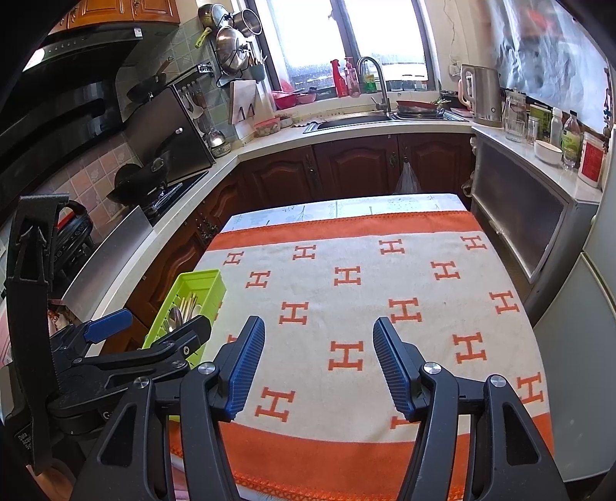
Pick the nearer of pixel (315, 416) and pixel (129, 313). Out of pixel (315, 416) and pixel (129, 313), closest to the camera is pixel (129, 313).
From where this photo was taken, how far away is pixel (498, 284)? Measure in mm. The camera sees pixel (498, 284) at a depth of 319 millimeters.
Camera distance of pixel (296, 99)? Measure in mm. In this image, the depth of pixel (296, 99) is roughly 1238 millimeters.
